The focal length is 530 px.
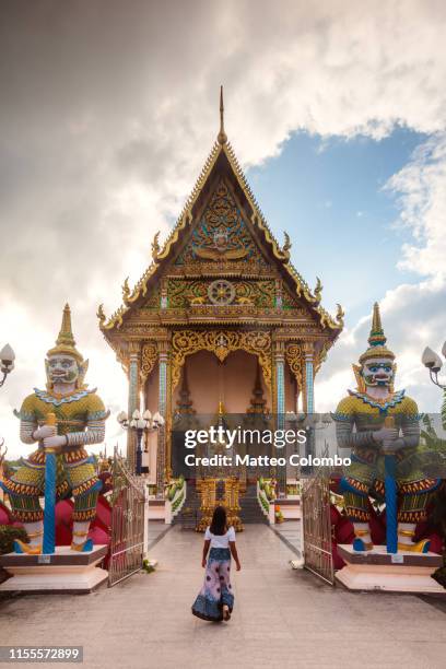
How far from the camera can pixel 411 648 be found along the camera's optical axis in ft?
12.7

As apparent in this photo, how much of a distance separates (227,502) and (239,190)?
926 cm

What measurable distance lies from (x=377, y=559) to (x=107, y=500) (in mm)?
3657

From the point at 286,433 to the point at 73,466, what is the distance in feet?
31.6

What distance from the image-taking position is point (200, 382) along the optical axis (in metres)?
18.1

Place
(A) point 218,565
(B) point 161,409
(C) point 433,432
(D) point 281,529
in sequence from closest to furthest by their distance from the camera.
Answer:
1. (A) point 218,565
2. (C) point 433,432
3. (D) point 281,529
4. (B) point 161,409

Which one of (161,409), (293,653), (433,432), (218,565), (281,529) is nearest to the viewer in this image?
(293,653)

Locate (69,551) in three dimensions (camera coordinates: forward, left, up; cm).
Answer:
(588, 170, -240)

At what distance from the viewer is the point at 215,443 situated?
12.1 m

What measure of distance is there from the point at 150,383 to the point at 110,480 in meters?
10.4

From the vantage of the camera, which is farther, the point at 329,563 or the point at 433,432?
the point at 433,432

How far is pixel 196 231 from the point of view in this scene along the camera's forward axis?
15.9 m

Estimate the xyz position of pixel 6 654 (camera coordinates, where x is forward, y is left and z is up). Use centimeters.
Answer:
(371, 152, -223)

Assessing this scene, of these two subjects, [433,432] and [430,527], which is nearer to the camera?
[430,527]

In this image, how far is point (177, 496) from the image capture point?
1377 centimetres

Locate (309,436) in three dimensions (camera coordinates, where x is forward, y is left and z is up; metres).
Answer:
(15.09, -2.47, -2.90)

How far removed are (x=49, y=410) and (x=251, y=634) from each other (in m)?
3.32

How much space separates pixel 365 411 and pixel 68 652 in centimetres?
382

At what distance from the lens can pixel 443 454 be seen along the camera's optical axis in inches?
249

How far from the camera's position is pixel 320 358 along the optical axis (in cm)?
1608

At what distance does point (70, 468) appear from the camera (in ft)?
19.9

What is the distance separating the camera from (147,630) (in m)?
4.32

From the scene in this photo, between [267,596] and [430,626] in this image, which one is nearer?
[430,626]
